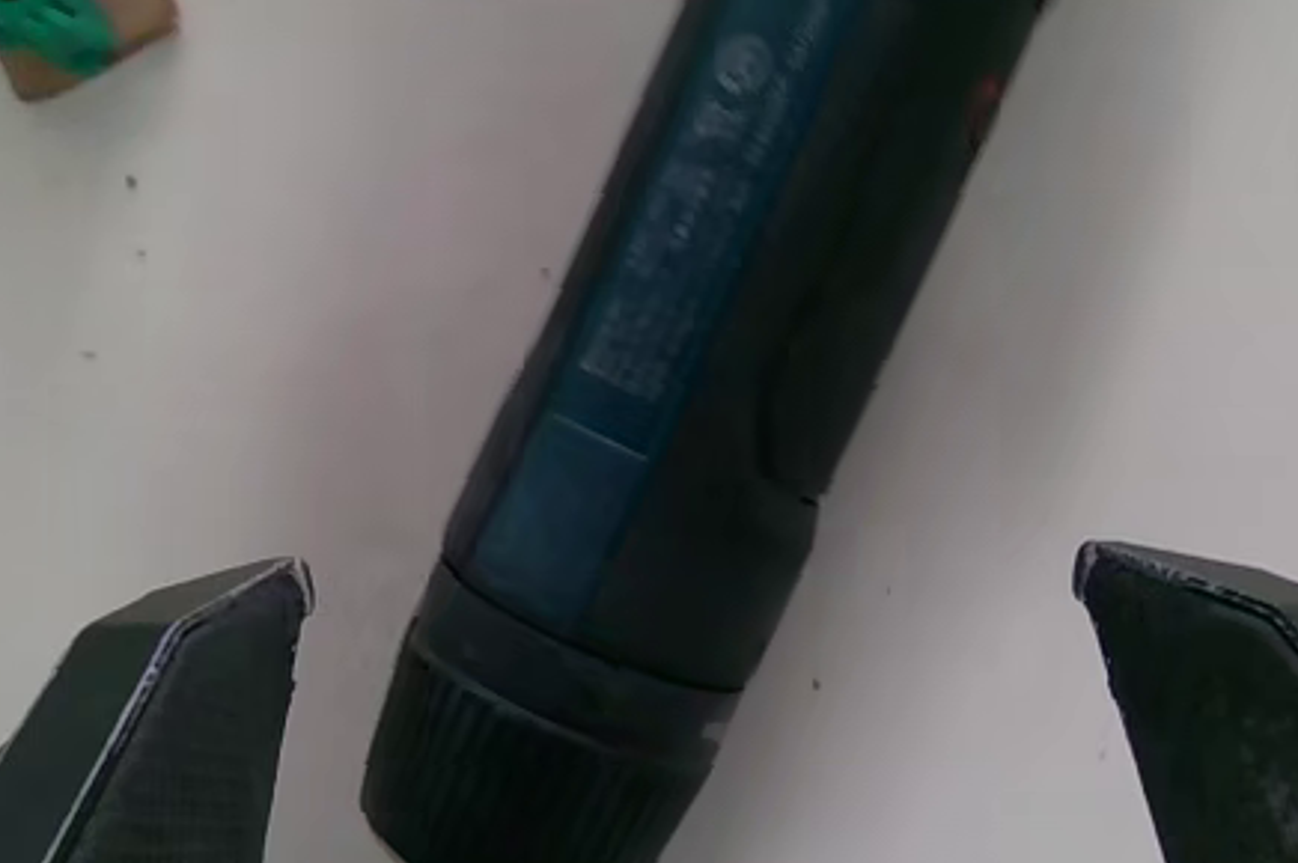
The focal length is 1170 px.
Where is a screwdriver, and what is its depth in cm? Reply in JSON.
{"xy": [629, 528], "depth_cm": 11.0}
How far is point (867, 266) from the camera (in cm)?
10.8
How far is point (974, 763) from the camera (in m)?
0.139
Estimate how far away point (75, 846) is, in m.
0.062
